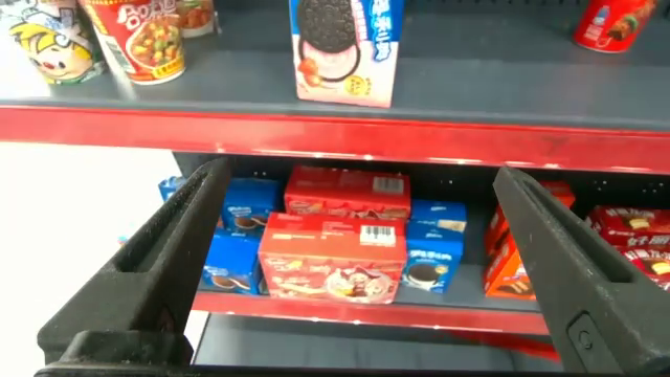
Input: how far away is the surface at x=561, y=40 from the surface at x=617, y=126
Output: 19.4 cm
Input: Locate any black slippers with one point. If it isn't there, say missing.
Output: missing
